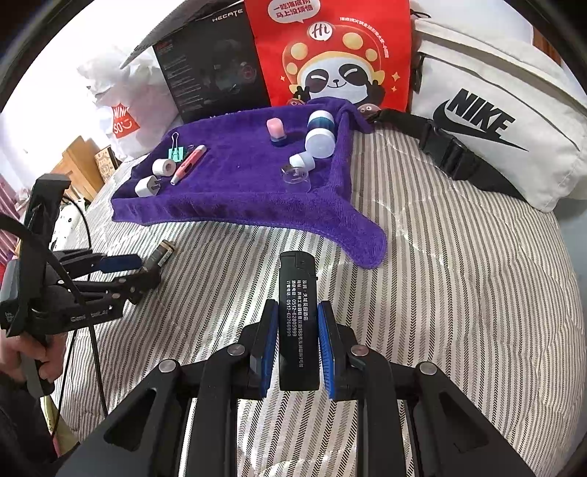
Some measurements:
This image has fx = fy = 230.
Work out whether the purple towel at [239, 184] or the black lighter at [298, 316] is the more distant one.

The purple towel.

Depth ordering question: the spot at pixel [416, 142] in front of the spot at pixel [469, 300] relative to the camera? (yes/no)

No.

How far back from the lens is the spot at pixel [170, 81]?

0.299 metres.

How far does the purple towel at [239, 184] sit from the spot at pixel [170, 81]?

0.317 metres.

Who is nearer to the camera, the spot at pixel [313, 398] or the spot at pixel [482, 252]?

The spot at pixel [313, 398].

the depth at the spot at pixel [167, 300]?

0.185 metres.

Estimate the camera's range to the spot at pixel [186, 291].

0.188 metres.

